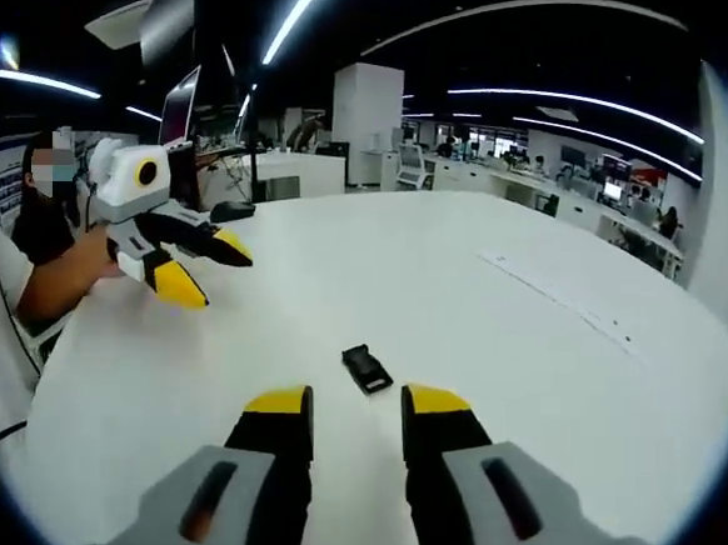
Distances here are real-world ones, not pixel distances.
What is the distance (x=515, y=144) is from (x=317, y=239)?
5580 millimetres

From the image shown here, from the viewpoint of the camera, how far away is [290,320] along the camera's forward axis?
0.22 meters

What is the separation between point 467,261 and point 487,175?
2307 millimetres

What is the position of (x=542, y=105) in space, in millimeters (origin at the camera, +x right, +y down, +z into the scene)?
(3248, -3043, 3305)

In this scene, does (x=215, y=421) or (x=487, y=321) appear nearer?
(x=215, y=421)

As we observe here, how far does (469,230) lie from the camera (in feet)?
1.56

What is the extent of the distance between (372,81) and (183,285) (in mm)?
4814

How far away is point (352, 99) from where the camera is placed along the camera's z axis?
3.83 meters

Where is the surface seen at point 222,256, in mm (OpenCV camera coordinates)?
(-133, -15, 225)

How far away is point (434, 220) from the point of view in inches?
20.35

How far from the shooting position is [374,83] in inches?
146.28

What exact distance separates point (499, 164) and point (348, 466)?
3.45 m

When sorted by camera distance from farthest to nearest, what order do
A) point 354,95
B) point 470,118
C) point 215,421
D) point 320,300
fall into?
point 470,118 > point 354,95 > point 320,300 > point 215,421

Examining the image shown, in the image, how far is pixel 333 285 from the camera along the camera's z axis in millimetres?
276

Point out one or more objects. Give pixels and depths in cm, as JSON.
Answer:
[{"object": "white table", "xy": [561, 389], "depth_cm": 14.9}, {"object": "buckle", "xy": [365, 368], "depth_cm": 17.0}]

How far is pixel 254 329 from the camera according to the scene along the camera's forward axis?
0.21 metres

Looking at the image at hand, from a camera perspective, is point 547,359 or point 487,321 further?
point 487,321

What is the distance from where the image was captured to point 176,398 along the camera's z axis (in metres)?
0.13
